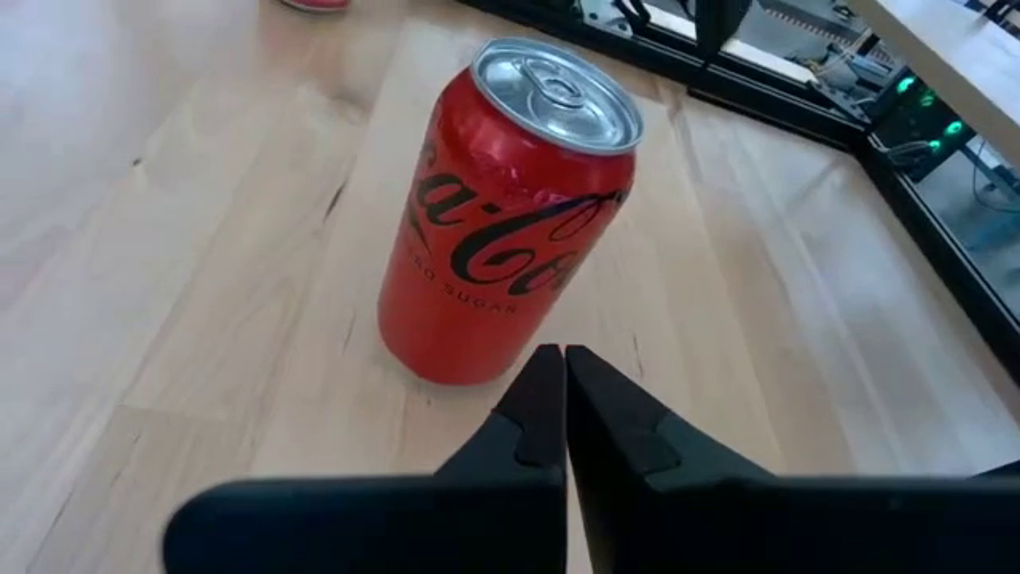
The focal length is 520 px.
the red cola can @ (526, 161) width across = 5.5 cm
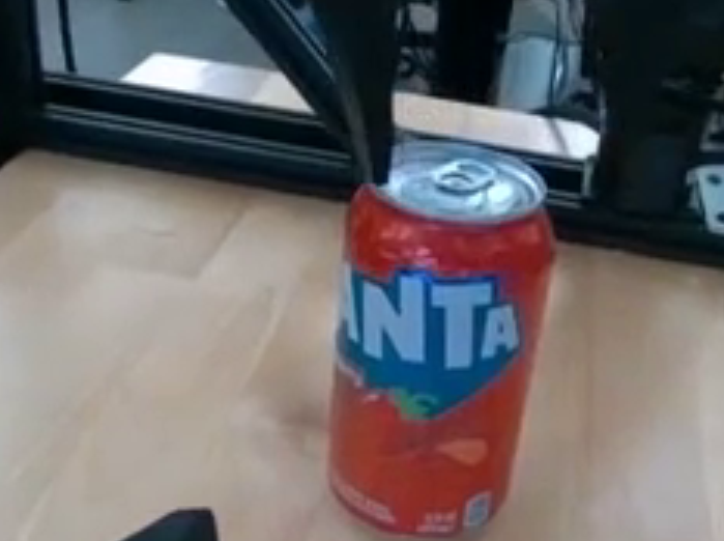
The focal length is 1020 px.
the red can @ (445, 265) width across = 6.0 cm
